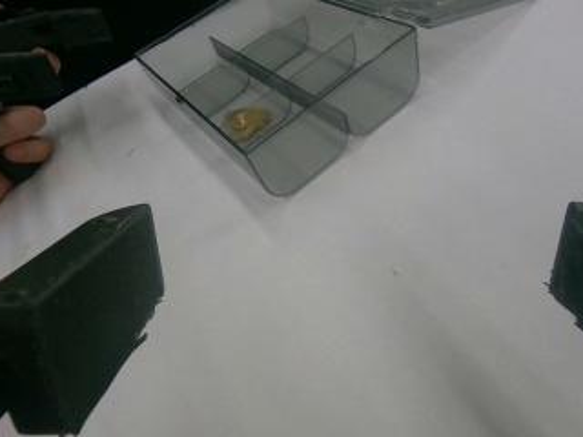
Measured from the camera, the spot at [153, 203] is 27 centimetres away.
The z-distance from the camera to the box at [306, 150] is 22 centimetres.
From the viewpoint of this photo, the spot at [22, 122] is 32 centimetres away.
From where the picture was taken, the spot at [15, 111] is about 32 centimetres away.
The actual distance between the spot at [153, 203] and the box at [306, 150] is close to 12 centimetres.
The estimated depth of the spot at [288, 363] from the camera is 18 centimetres.
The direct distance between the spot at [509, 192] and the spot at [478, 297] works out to 6 centimetres.
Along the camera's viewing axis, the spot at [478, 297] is 16 centimetres out.
